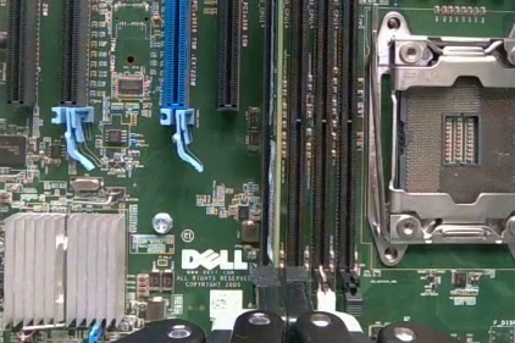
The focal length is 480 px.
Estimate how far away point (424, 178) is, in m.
0.197
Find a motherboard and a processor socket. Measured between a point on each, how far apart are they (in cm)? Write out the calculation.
Motherboard: pixel (137, 159), depth ≈ 19.6 cm
Processor socket: pixel (461, 134), depth ≈ 19.8 cm
Offset across the image ≈ 13.4 cm
Depth offset = 19.8 - 19.6 = 0.2 cm
Total distance = sqrt(offset across the image^2 + depth offset^2) = sqrt(13.4^2 + 0.2^2) = 13.4 cm
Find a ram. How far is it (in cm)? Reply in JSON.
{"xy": [272, 84], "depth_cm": 19.6}
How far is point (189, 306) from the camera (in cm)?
19.6
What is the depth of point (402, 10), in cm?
20.1
